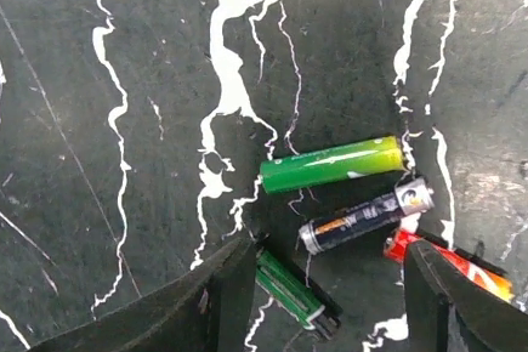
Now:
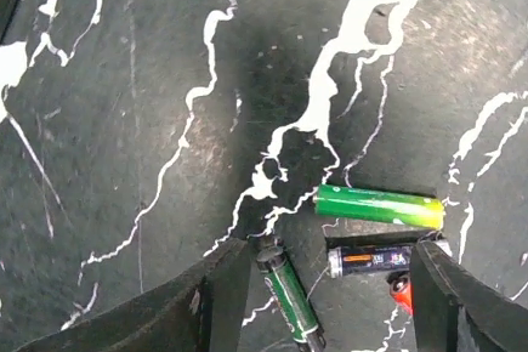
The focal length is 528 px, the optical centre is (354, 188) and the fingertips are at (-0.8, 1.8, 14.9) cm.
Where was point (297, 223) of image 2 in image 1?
[264, 209]
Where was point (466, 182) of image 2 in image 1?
[420, 106]
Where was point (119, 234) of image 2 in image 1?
[110, 271]
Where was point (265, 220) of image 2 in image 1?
[231, 216]
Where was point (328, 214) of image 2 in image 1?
[285, 190]
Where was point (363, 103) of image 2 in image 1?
[273, 62]
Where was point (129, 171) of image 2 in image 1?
[92, 210]
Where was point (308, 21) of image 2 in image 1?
[184, 1]
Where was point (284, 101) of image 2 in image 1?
[197, 91]
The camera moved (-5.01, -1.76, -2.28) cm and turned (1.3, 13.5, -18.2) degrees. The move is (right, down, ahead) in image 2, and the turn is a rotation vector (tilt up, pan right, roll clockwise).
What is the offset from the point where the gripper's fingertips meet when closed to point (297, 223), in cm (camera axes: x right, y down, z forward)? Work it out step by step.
Match in image 1: (264, 209)
Lens distortion: small
With the camera's turn undone = (264, 209) rotated by (-1.3, -13.5, 18.2) degrees = (126, 171)
Parallax in x = 126 - 297 = -171 px
Pixels from centre = 126 - 354 = -228 px
Depth = (focal length × move right - pixels from centre × move ahead) / parallax = (528 × (-5.01) - (-228) × (-2.28)) / (-171) = (-2645.28 - 519.84) / (-171) = -3165.12 / (-171) = 18.5 cm
Right of the camera = (x - centre x) × depth / focal length = (297 - 354) × 18.5 / 528 = -2.0 cm
Down from the camera = (y - centre y) × depth / focal length = (223 - 188) × 18.5 / 528 = 1.2 cm
From the fingertips = (right, down, depth) - fingertips = (-2.0, 1.2, 18.5) - (-0.8, 1.8, 14.9) = (-1.2, -0.6, 3.6) cm
Would closing now pinch that exact spot? no
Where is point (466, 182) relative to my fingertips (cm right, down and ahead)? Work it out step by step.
Match in image 1: (420, 106)
Lens distortion: small
With the camera's turn undone = (420, 106) rotated by (-1.3, -13.5, 18.2) degrees = (317, 123)
Parallax in x = 317 - 466 = -149 px
Pixels from centre = 317 - 354 = -37 px
Depth = (focal length × move right - pixels from centre × move ahead) / parallax = (528 × (-5.01) - (-37) × (-2.28)) / (-149) = (-2645.28 - 84.36) / (-149) = -2729.64 / (-149) = 18.3 cm
Right of the camera = (x - centre x) × depth / focal length = (466 - 354) × 18.3 / 528 = 3.9 cm
Down from the camera = (y - centre y) × depth / focal length = (182 - 188) × 18.3 / 528 = -0.2 cm
From the fingertips = (right, down, depth) - fingertips = (3.9, -0.2, 18.3) - (-0.8, 1.8, 14.9) = (4.7, -2.0, 3.4) cm
Would closing now pinch that exact spot? no
